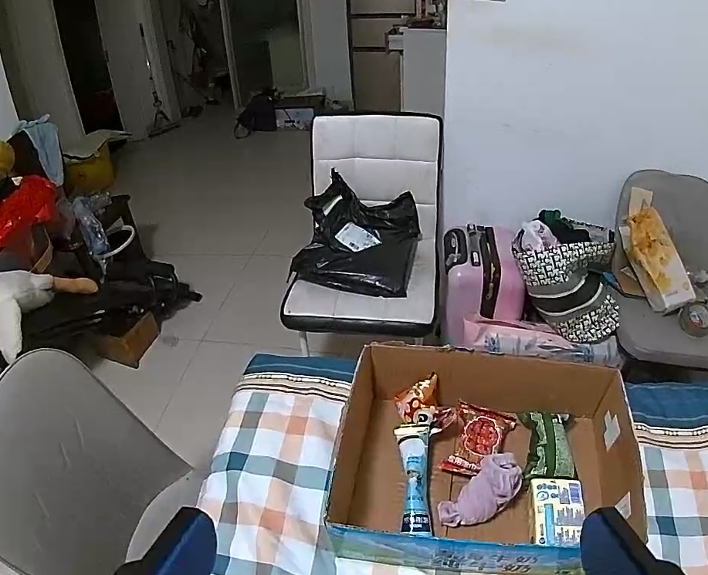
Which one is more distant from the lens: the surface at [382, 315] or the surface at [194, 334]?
The surface at [194, 334].
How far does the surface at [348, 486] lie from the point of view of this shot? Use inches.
19.9 inches.
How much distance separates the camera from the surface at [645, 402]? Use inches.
23.8 inches.
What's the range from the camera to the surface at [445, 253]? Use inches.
54.4 inches.
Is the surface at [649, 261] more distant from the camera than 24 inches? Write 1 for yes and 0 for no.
1
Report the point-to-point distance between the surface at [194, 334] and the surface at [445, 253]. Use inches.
43.3 inches.
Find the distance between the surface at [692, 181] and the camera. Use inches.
45.9 inches.
